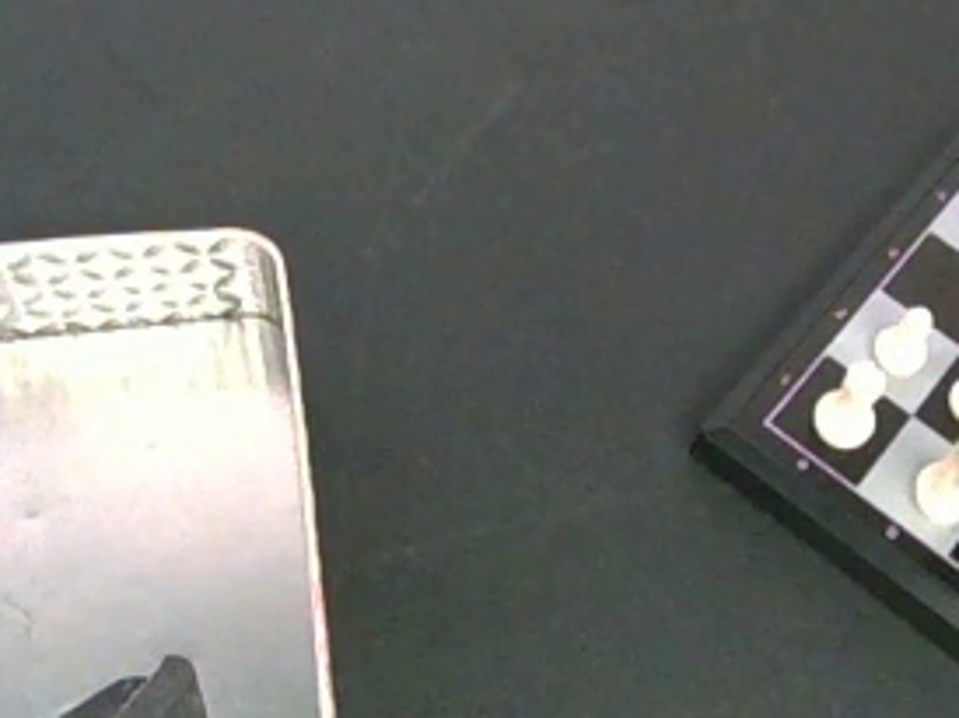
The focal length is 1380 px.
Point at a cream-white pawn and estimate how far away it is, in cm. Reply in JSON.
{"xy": [841, 411], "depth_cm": 39.9}
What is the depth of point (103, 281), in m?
0.377
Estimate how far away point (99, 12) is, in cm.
46.5
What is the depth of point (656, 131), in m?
0.475
